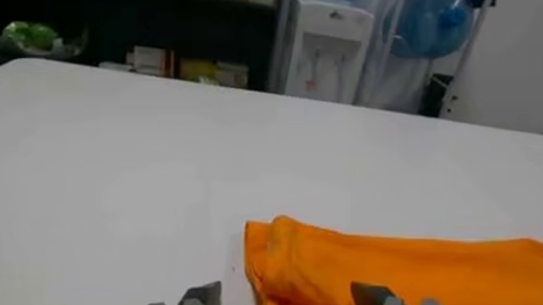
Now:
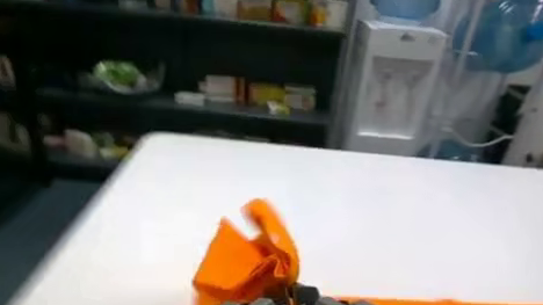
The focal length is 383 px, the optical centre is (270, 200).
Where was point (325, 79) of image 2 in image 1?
[257, 57]
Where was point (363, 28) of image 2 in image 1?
[294, 4]
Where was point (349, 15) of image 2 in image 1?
out of view
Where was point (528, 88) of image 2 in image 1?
[450, 78]
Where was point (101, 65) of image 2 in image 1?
[12, 24]
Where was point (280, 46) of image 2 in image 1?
[212, 21]
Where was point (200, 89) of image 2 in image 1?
[127, 61]
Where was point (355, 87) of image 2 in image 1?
[286, 64]
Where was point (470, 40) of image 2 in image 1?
[396, 25]
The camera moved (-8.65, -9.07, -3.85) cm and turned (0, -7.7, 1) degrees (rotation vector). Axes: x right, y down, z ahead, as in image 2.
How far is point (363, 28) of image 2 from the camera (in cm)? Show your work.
Same point in image 1: (294, 4)
Lens distortion: small
With the camera's turn undone = (294, 4) rotated by (0, 7.7, -1) degrees = (343, 0)
Parallax in y = 0 − 28 = -28 px
Pixels from centre = 0 − 200 = -200 px
Depth = (focal length × move down − pixels from centre × move ahead) / parallax = (383 × (-9.07) − (-200) × (-3.85)) / (-28) = (-3473.81 − 770) / (-28) = -4243.81 / (-28) = 151.6 cm
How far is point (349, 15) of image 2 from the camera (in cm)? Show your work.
Same point in image 1: out of view, so can't triangulate
Depth ≈ 155.7 cm
